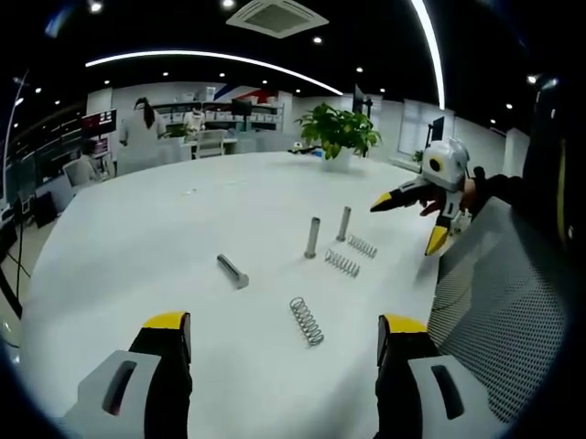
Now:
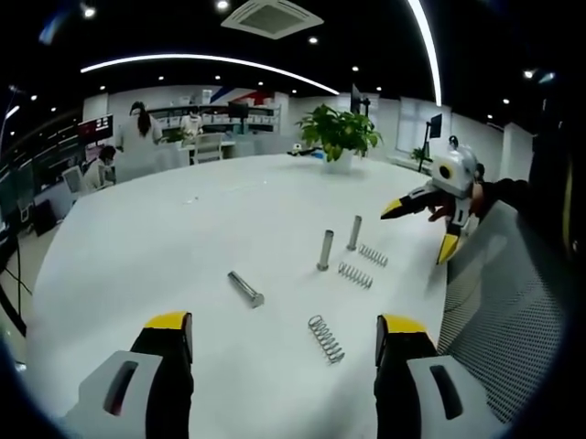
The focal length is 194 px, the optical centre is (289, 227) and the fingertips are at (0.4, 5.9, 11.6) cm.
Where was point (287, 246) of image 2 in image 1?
[276, 235]
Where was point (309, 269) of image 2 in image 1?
[297, 257]
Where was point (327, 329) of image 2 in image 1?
[308, 311]
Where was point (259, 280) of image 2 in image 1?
[246, 265]
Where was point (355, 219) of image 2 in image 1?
[344, 210]
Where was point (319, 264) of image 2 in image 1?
[306, 252]
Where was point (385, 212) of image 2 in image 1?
[375, 205]
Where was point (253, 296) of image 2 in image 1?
[237, 277]
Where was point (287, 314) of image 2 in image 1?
[271, 296]
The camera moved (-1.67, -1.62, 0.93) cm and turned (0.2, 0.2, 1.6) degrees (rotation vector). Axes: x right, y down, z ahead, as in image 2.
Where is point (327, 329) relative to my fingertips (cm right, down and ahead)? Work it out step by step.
In image 1: (308, 311)
Lens distortion: too large to triangulate
Depth by eye: about 17.8 cm
Right of the camera: about 4.0 cm
Down from the camera: about 10.6 cm
Offset = (right, down, depth) - fingertips = (4.0, 10.6, 17.8) - (0.4, 5.9, 11.6) = (3.6, 4.7, 6.2) cm
Between the fingers? no
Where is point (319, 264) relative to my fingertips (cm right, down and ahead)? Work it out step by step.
In image 1: (306, 252)
Lens distortion: small
With the camera's turn undone = (306, 252) rotated by (-0.2, -0.2, -1.6) degrees = (306, 252)
Disparity in x = 306 - 319 = -13 px
Pixels from centre = 306 - 289 = 17 px
Depth = (focal length * move right - pixels from centre * move ahead) / disparity = (194 * (-1.67) - 17 * 0.93) / (-13) = (-323.98 - 15.81) / (-13) = -339.79 / (-13) = 26.1 cm
Right of the camera: about 4.1 cm
Down from the camera: about 5.2 cm
Offset = (right, down, depth) - fingertips = (4.1, 5.2, 26.1) - (0.4, 5.9, 11.6) = (3.7, -0.7, 14.5) cm
Between the fingers? no
